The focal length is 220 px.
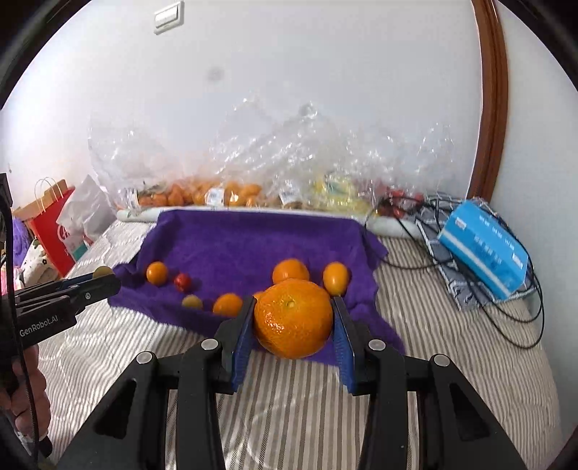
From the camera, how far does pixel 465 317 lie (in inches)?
8.56

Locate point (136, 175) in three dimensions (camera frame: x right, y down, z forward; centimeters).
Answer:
(-35.4, -15.9, 39.1)

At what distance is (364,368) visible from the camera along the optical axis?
68mm

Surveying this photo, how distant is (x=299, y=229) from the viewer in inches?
14.00

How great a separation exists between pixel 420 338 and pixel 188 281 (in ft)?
0.966

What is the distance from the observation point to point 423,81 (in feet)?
1.080

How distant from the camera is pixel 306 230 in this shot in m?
0.354

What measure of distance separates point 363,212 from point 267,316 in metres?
0.289

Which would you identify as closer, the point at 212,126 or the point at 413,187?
the point at 413,187

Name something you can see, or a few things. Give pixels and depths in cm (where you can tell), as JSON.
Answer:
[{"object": "blue tissue box", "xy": [484, 250], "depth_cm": 22.6}, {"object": "towel", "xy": [253, 239], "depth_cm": 35.7}, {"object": "red paper bag", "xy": [51, 231]}, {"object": "small green fruit", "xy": [192, 302], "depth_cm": 23.2}, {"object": "striped bedding", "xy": [289, 391], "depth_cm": 17.7}]

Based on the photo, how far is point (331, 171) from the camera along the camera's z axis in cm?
39.2

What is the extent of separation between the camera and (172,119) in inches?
17.01

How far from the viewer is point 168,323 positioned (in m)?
0.228

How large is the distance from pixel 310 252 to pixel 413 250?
17.5 cm

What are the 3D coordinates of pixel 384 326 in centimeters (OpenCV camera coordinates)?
(9.8, 8.6, 21.4)

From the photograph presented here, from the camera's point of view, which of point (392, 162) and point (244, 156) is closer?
point (392, 162)

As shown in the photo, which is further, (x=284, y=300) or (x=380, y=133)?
(x=380, y=133)

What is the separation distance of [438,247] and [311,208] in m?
0.222
